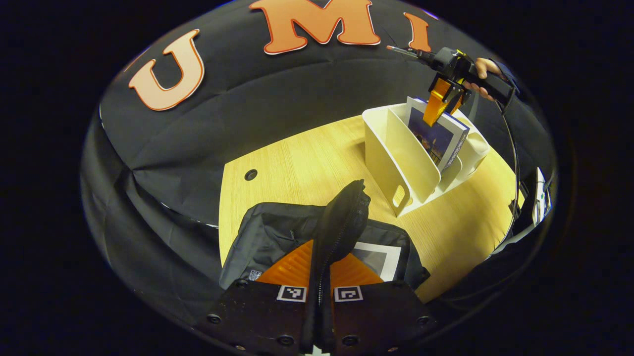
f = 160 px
Relative to the camera, point x=421, y=235 sits at a depth of 308 mm.
Relative to the camera, point x=326, y=297 sits at a depth of 64 mm.
Relative to the camera, point x=386, y=216 sits at a depth of 363 mm.
Relative to the camera, point x=250, y=70 sits at a depth of 323 mm.
Relative to the camera, point x=256, y=150 sits at a depth of 661 mm.
Relative to the camera, point x=381, y=149 sits at a depth of 311 mm.
The direct distance between point x=250, y=70 and point x=326, y=297 works out to 551 mm.
Measured from the camera, point x=251, y=248 is 329 mm away.
